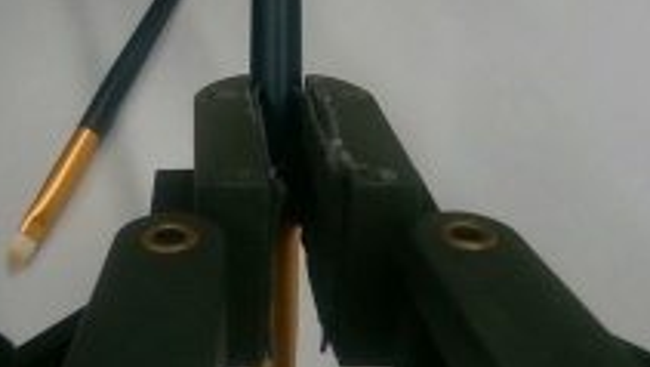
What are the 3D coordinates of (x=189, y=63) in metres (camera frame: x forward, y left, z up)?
(0.208, 0.043, 0.038)

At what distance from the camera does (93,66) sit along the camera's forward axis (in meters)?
0.202

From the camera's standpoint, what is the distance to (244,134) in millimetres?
94

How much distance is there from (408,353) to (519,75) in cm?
16.3

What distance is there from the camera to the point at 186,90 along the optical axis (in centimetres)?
20.3

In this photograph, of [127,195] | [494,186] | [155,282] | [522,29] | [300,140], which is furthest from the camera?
[522,29]

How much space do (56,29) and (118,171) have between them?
57 millimetres

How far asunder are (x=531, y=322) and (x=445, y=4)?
18.6 centimetres

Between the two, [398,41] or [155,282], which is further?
[398,41]

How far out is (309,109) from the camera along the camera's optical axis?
4.11 inches

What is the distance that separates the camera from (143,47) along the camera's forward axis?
0.203 m

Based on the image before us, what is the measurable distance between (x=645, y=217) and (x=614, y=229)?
0.44 inches

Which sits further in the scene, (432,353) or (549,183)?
(549,183)

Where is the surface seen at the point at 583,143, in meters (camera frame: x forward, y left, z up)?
(0.218, -0.078, 0.013)

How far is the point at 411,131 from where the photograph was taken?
8.24 inches

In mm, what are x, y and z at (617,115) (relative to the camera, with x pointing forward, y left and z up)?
(225, -91, 22)

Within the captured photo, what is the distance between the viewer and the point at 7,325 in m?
0.163

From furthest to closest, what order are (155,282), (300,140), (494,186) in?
(494,186)
(300,140)
(155,282)

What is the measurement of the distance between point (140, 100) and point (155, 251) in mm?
135

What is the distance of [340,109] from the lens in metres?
0.103

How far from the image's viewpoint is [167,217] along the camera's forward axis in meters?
0.079

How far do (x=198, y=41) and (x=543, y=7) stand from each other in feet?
0.395

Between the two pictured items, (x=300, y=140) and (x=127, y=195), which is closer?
(x=300, y=140)
